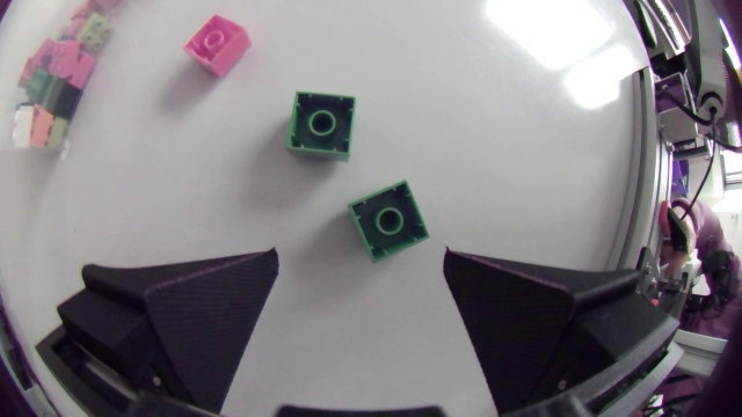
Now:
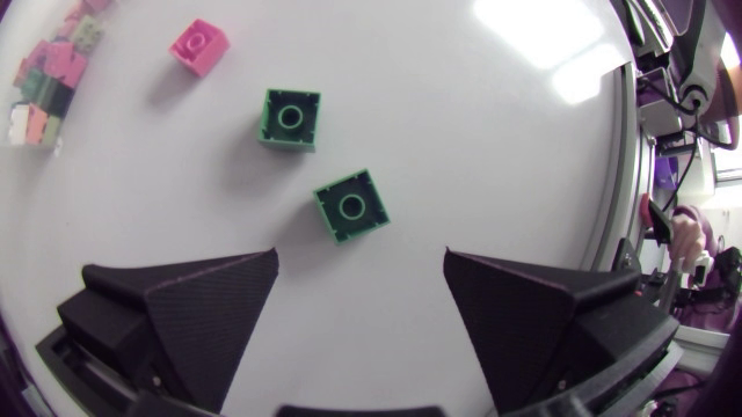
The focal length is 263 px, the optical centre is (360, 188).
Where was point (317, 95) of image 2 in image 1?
[351, 99]
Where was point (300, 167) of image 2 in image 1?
[332, 176]
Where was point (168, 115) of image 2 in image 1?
[184, 118]
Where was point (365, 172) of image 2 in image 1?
[404, 183]
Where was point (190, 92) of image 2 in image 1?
[209, 93]
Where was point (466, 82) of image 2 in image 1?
[498, 88]
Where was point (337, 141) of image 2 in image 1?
[371, 149]
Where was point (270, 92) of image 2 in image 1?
[299, 95]
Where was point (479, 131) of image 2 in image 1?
[512, 139]
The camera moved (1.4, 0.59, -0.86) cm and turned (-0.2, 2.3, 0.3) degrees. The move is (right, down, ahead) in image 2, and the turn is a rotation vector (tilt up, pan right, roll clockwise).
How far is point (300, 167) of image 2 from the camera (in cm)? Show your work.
In image 1: (332, 176)
Lens distortion: small
Without the rotation = (332, 176) rotated by (0.2, -2.3, -0.3) degrees = (321, 175)
Shift in x = 321 − 300 = 21 px
Pixels from centre = 321 − 360 = -39 px
Depth = (focal length × move right − pixels from centre × move ahead) / shift = (263 × 1.4 − (-39) × (-0.86)) / 21 = (368.2 − 33.54) / 21 = 334.66 / 21 = 15.9 cm
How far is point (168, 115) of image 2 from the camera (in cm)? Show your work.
In image 1: (184, 118)
Lens distortion: too large to triangulate
Depth by eye ≈ 14.5 cm
